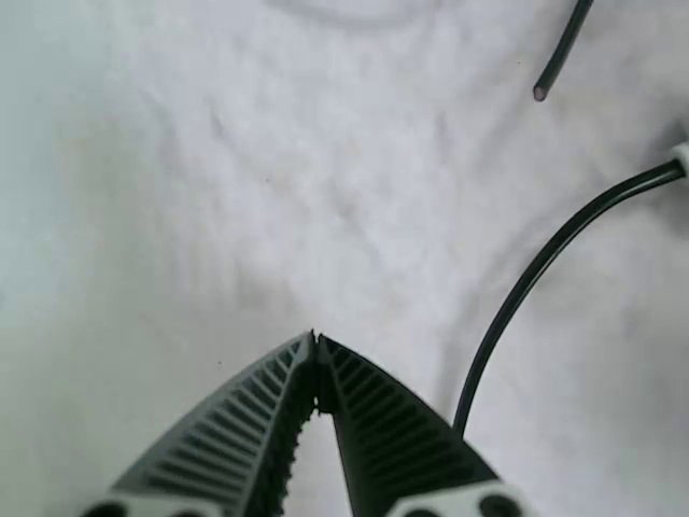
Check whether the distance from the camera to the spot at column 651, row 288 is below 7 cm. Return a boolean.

false

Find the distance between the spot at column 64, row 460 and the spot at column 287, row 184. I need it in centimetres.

13.0

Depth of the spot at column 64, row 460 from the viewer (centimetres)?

17.8

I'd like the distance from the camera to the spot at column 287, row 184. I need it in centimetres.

16.1

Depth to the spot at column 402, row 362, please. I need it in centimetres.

15.2

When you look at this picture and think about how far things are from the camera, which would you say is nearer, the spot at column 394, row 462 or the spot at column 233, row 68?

spot at column 394, row 462

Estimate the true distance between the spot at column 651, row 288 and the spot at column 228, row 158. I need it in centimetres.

13.6

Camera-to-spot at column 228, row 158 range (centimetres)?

16.5

